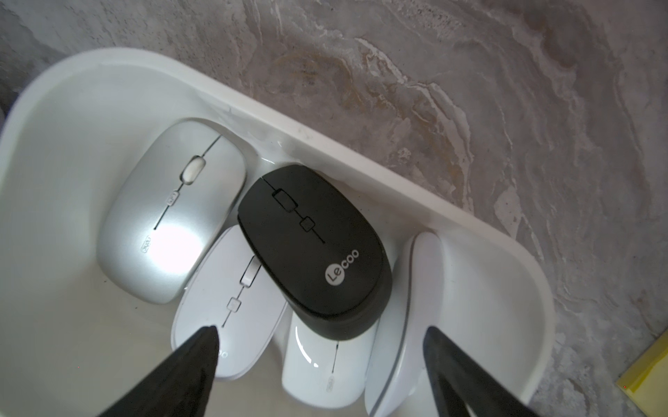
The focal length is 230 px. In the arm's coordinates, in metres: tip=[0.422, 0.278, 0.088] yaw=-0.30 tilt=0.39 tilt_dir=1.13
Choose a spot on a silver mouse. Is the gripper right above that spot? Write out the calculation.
Silver mouse: at (172, 204)
Spot straight below the gripper: (320, 317)
Gap right in the image ~ -0.086 m
Gap up in the image ~ 0.047 m
Image right, in the arm's axes = (cos(yaw), sin(yaw)) = (cos(-0.30), sin(-0.30)) = (0.955, -0.296)
Image up, in the arm's axes = (-sin(yaw), cos(yaw)) = (0.296, 0.955)
Move = gap right * image right + gap up * image up = -0.086 * (0.955, -0.296) + 0.047 * (0.296, 0.955) = (-0.068, 0.070) m
New position = tip + move = (0.422, 0.278) + (-0.068, 0.070) = (0.354, 0.348) m
Distance to move = sqrt((-0.068)**2 + 0.070**2) = 0.098 m
Lined up (within 0.02 m)? 0.098 >= 0.02, so no
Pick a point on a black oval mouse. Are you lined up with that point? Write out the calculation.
Black oval mouse: at (316, 245)
Spot straight below the gripper: (320, 317)
Gap right in the image ~ -0.002 m
Gap up in the image ~ 0.029 m
Image right, in the arm's axes = (cos(yaw), sin(yaw)) = (cos(-0.30), sin(-0.30)) = (0.955, -0.296)
Image up, in the arm's axes = (-sin(yaw), cos(yaw)) = (0.296, 0.955)
Move = gap right * image right + gap up * image up = -0.002 * (0.955, -0.296) + 0.029 * (0.296, 0.955) = (0.007, 0.028) m
New position = tip + move = (0.422, 0.278) + (0.007, 0.028) = (0.429, 0.306) m
Distance to move = sqrt(0.007**2 + 0.028**2) = 0.029 m
Lined up (within 0.02 m)? 0.029 >= 0.02, so no
